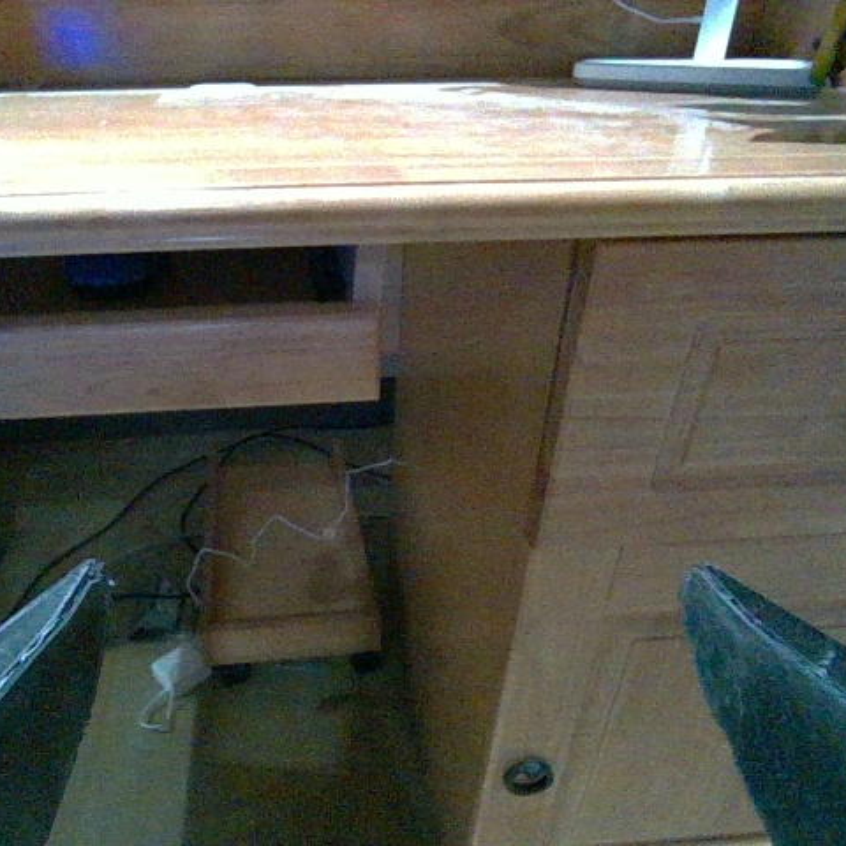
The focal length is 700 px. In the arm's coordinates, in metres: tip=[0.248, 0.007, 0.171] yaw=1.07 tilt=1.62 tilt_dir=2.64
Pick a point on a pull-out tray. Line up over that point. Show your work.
Pull-out tray: pixel (67, 363)
Where the gripper would land: (387, 588)
Gap right in the picture ≈ -0.137 m
Gap up in the picture ≈ 0.234 m
Picture right, in the arm's axes = (cos(yaw), sin(yaw)) = (cos(1.07), sin(1.07)) = (0.480, 0.877)
Picture up, in the arm's axes = (-sin(yaw), cos(yaw)) = (-0.877, 0.480)
Move = gap right * picture right + gap up * picture up = -0.137 * (0.480, 0.877) + 0.234 * (-0.877, 0.480) = (-0.271, -0.008) m
Target = tip + move = (0.248, 0.007) + (-0.271, -0.008) = (-0.023, -0.001) m
Length of the move = sqrt((-0.271)^2 + (-0.008)^2) = 0.271 m
Lined up before the move (within 0.02 m)? 0.271 >= 0.02, so no
